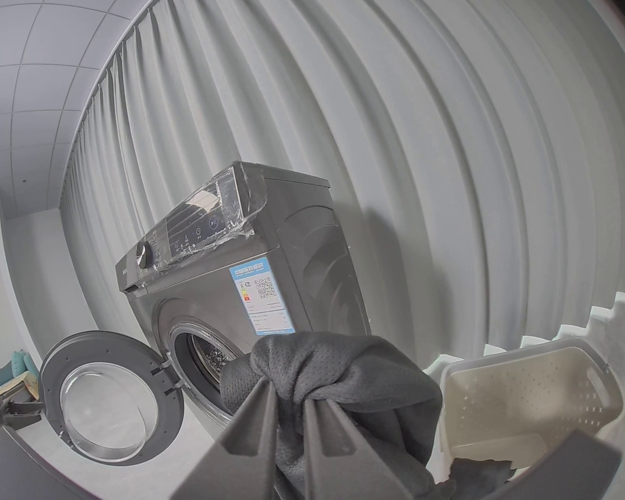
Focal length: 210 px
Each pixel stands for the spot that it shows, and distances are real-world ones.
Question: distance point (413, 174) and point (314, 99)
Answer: about 47.1 cm

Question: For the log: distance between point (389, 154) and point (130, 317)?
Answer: about 253.4 cm

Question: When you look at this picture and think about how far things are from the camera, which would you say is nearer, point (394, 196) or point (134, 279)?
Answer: point (134, 279)

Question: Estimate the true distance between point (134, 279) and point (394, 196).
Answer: about 80.5 cm

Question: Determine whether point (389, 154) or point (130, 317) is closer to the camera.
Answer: point (389, 154)

